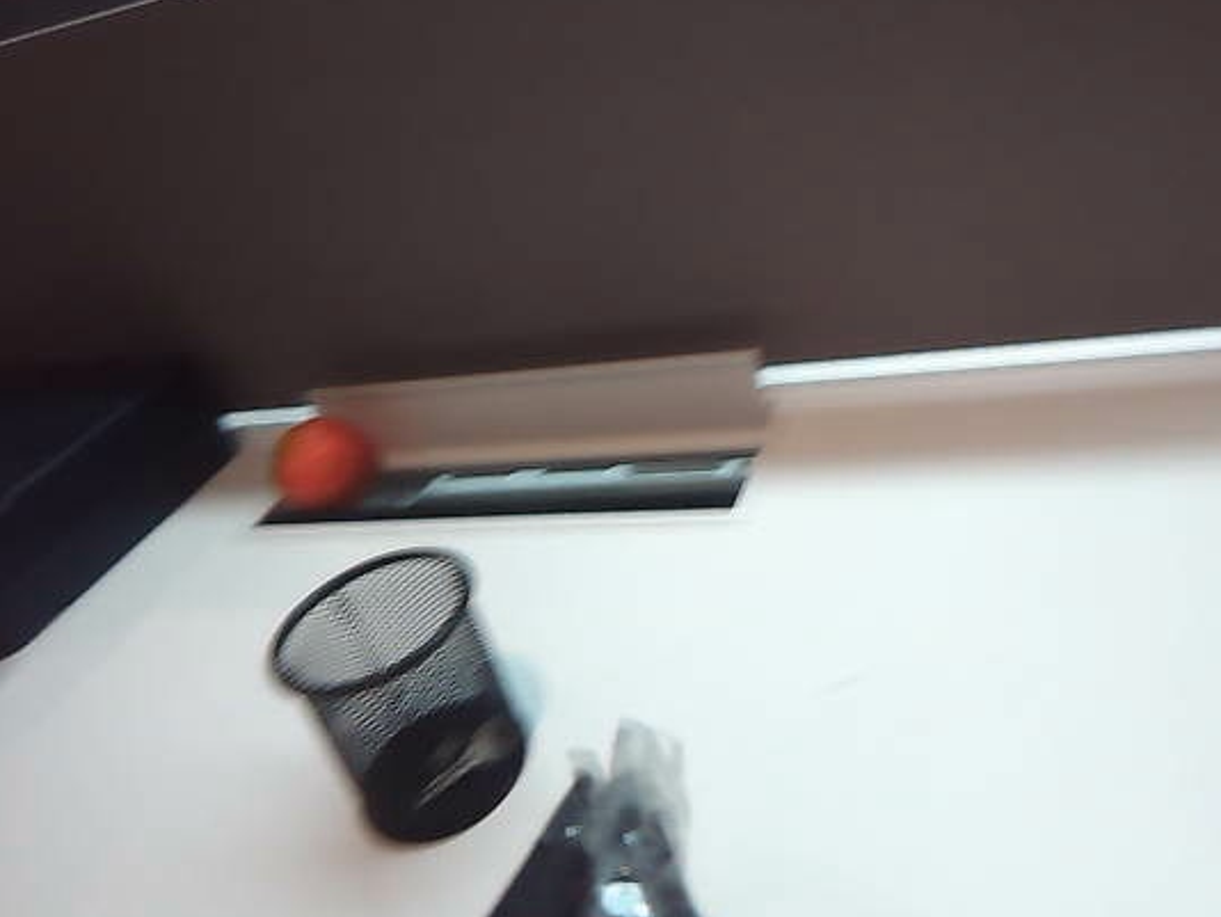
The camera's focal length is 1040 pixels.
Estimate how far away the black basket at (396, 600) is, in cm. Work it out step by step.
Real size ≈ 12.9 cm
Edge pixels: (348, 573), (473, 822)
Apparent size = √((473 - 348)² + (822 - 573)²) = 279 px
Distance = focal length × real size / apparent size = 1040 × 12.9 / 279 = 48.1 cm
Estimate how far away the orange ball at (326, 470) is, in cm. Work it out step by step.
Real size ≈ 6.4 cm
Edge pixels: (310, 422), (338, 504)
Apparent size = √((338 - 310)² + (504 - 422)²) = 87 px
Distance = focal length × real size / apparent size = 1040 × 6.4 / 87 = 76.5 cm
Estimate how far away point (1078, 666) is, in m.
0.467
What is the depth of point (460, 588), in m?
0.468
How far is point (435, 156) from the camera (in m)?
0.695
